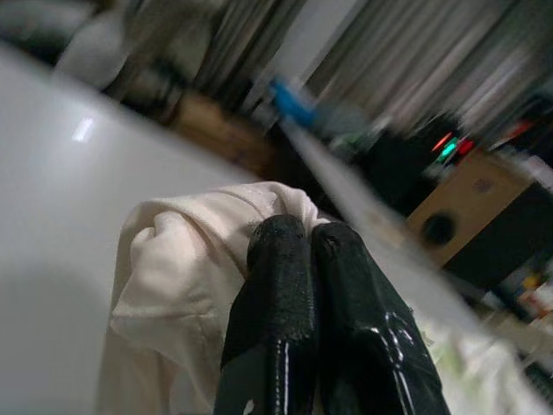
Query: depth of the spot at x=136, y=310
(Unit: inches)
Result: 3.5 in.
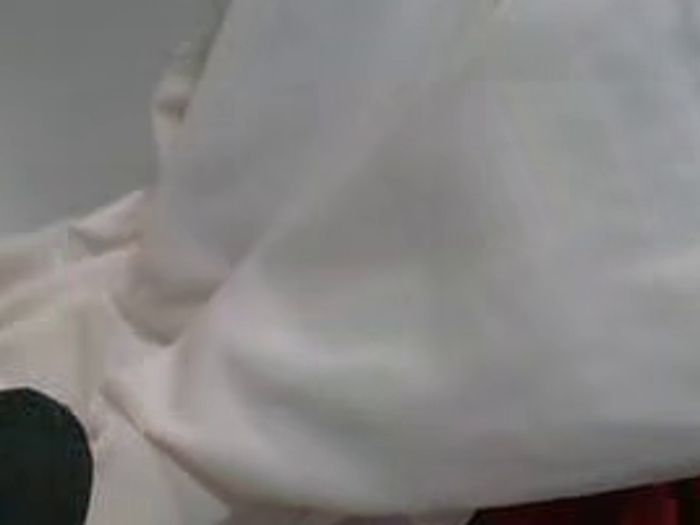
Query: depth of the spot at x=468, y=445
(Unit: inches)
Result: 7.0 in.
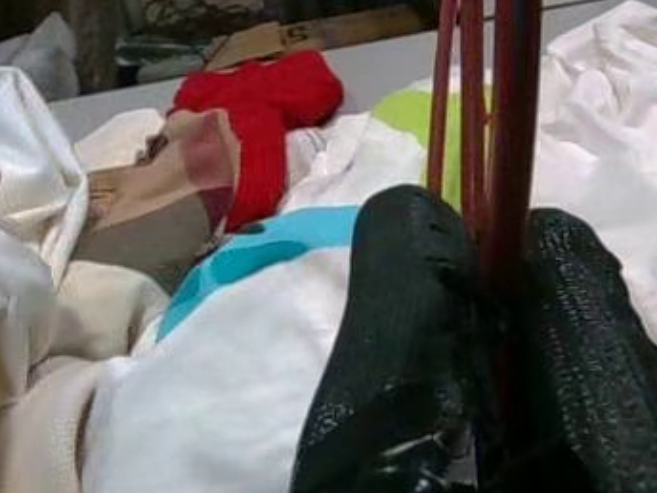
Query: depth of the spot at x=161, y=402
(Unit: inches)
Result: 7.2 in.
